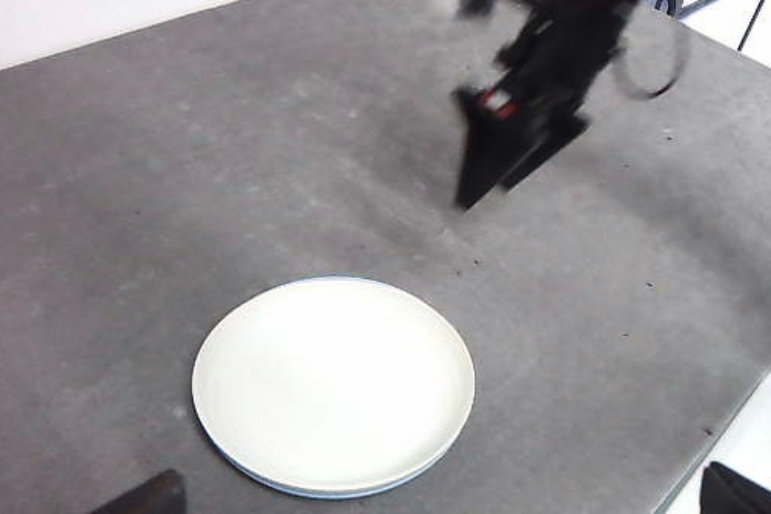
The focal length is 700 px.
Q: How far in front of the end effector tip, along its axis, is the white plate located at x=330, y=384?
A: 0.377 m in the pointing direction.
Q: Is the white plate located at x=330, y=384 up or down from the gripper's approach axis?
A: It's down in the gripper's frame.
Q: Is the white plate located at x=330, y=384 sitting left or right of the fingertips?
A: Left, no doubt.
